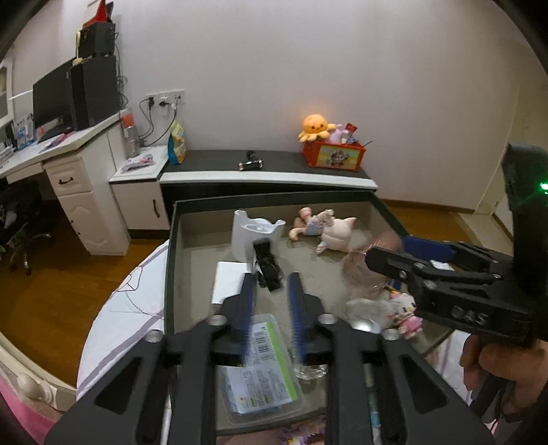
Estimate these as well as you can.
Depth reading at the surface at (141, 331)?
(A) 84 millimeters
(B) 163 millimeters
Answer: B
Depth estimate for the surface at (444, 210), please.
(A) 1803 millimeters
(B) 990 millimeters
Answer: A
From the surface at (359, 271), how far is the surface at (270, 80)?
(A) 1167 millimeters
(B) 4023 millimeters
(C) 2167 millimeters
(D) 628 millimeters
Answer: A
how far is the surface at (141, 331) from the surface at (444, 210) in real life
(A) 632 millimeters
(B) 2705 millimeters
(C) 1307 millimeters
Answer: B
